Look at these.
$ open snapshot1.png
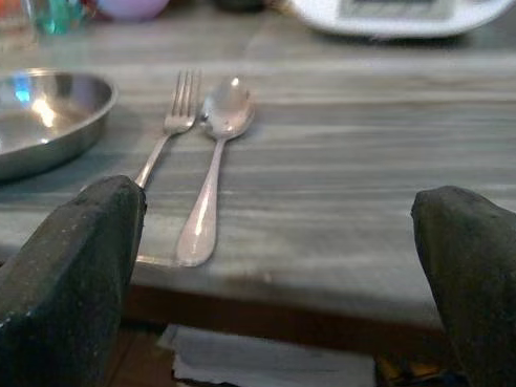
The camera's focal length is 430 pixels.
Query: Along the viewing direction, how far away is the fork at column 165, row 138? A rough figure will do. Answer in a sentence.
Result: The camera's distance to the fork at column 165, row 138 comes out to 29 cm.
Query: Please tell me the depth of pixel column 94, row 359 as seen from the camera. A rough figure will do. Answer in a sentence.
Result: From where the picture was taken, pixel column 94, row 359 is about 7 cm away.
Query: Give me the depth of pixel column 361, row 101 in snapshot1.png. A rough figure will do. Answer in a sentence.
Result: Looking through the camera, pixel column 361, row 101 in snapshot1.png is about 35 cm away.
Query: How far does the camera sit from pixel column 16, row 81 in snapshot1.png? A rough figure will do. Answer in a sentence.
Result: By my estimate, pixel column 16, row 81 in snapshot1.png is 32 cm from the camera.
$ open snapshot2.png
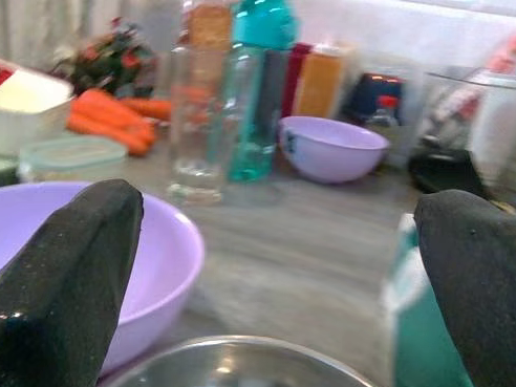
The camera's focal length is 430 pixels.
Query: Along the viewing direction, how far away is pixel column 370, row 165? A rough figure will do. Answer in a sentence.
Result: The range from the camera to pixel column 370, row 165 is 54 cm.
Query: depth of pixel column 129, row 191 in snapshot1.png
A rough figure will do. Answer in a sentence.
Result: From the lens, pixel column 129, row 191 in snapshot1.png is about 9 cm away.
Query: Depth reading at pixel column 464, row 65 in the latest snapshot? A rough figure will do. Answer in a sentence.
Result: Pixel column 464, row 65 in the latest snapshot has a depth from the camera of 66 cm.
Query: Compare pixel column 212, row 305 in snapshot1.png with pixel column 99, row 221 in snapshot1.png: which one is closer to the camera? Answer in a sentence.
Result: Looking at pixel column 212, row 305 in snapshot1.png and pixel column 99, row 221 in snapshot1.png, the camera sits closer to pixel column 99, row 221 in snapshot1.png.
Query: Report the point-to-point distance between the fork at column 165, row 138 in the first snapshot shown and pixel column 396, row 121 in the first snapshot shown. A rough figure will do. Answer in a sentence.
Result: From the fork at column 165, row 138 in the first snapshot shown to pixel column 396, row 121 in the first snapshot shown it is 17 cm.
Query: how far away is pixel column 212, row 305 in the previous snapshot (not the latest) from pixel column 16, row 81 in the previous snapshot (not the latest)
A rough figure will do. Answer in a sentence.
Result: The straight-line distance between pixel column 16, row 81 in the previous snapshot (not the latest) and pixel column 212, row 305 in the previous snapshot (not the latest) is 25 cm.
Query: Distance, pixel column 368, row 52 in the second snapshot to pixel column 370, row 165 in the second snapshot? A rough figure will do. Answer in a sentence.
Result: distance from pixel column 368, row 52 in the second snapshot to pixel column 370, row 165 in the second snapshot is roughly 24 cm
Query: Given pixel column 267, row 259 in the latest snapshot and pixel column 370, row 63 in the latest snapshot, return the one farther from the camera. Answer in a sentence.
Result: Of pixel column 267, row 259 in the latest snapshot and pixel column 370, row 63 in the latest snapshot, the one farther from the camera is pixel column 370, row 63 in the latest snapshot.
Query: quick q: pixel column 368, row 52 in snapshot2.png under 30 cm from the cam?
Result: No
